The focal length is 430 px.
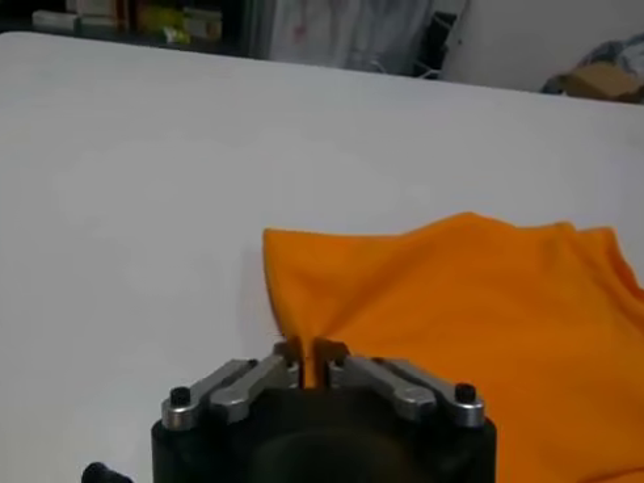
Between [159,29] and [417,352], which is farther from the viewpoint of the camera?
[159,29]

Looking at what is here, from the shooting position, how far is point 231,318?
0.245 metres

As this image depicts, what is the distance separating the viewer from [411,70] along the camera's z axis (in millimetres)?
2105

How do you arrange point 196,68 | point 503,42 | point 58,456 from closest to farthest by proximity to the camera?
point 58,456 → point 196,68 → point 503,42

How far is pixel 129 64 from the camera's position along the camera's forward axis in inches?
18.94

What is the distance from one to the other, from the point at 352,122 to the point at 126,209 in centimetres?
27.9

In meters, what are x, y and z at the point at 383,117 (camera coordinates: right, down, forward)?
(0.071, -0.145, 0.515)

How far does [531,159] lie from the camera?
0.511 m

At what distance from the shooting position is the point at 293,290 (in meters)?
0.264

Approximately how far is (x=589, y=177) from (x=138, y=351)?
50.6cm

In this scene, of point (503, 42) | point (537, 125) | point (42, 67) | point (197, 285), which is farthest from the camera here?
point (503, 42)

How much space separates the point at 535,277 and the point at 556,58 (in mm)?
2415

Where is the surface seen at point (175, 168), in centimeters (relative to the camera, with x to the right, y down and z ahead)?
(-12.1, -6.0, 34.6)

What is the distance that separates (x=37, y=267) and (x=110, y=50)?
371 millimetres

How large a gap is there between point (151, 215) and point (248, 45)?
5.121 feet

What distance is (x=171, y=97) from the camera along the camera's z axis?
44.0 cm

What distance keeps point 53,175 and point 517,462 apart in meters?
0.358

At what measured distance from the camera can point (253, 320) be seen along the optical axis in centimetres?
24.7

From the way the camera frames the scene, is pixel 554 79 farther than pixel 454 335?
Yes

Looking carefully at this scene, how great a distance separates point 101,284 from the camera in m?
0.242

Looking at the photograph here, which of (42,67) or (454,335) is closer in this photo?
(454,335)

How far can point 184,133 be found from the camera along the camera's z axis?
392mm

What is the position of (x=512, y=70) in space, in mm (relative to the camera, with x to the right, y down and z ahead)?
(959, -867, 2262)
